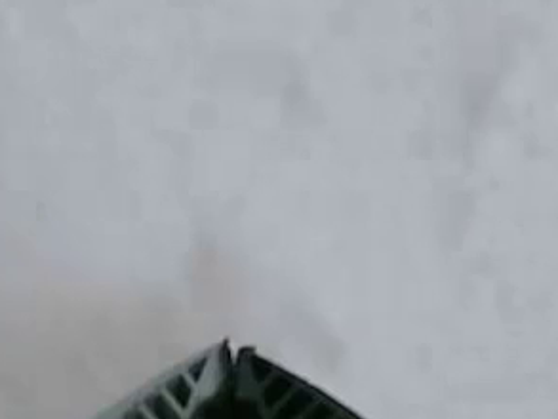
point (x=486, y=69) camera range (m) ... 0.16
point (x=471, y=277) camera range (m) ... 0.15
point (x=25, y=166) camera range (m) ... 0.16
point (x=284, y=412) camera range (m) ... 0.11
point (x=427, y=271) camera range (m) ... 0.15
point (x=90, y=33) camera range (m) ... 0.16
